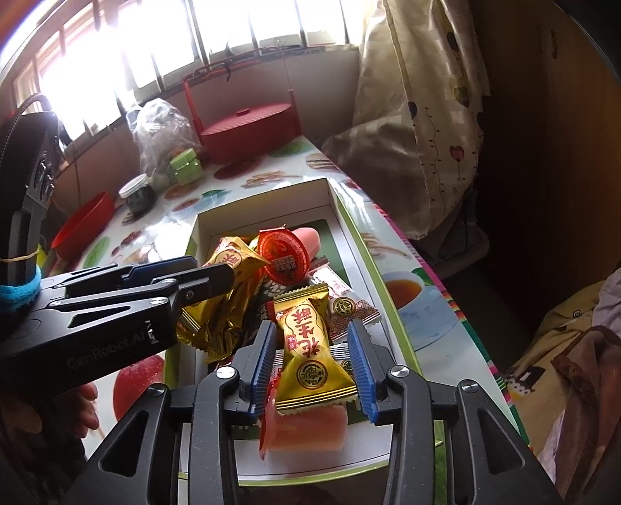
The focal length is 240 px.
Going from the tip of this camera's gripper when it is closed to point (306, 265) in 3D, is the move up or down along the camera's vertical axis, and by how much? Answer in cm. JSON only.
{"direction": "up", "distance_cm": 3.5}

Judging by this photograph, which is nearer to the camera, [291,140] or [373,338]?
[373,338]

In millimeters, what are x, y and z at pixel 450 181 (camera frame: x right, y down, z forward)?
(330, -194, 466)

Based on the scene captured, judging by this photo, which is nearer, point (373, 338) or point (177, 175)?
point (373, 338)

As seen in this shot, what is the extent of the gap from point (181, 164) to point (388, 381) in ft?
1.493

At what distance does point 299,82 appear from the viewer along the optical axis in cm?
52.9

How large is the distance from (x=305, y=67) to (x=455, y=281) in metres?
0.824

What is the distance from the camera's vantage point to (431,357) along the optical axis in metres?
0.134

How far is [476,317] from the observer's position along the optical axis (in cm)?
63.3

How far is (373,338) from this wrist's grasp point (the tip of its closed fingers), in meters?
0.048

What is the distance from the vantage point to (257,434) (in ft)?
0.390

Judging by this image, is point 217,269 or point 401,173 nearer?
point 217,269

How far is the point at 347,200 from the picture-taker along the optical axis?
26.3 centimetres

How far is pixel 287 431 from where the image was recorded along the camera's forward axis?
0.091 meters

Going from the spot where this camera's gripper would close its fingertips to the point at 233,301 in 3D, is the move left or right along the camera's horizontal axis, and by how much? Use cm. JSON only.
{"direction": "left", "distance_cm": 5.5}

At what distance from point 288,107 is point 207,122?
0.260m

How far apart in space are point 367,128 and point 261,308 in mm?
556

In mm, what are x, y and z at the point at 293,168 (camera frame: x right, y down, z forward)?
(-26, -149, 350)

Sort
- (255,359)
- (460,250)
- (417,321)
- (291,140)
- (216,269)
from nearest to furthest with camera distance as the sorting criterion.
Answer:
1. (255,359)
2. (216,269)
3. (417,321)
4. (291,140)
5. (460,250)

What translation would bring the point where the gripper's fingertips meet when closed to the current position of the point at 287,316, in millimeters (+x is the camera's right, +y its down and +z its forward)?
(-14, -6, 7)

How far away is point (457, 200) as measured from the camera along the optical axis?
470 mm

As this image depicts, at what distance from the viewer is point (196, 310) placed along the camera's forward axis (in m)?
0.137

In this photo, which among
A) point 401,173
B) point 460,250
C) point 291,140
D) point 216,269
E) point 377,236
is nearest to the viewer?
point 216,269

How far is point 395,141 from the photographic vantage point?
50.0 cm

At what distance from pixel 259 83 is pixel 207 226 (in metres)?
0.512

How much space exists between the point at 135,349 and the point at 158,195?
18.72 inches

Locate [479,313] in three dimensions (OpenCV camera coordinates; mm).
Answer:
(563, 163, 637)
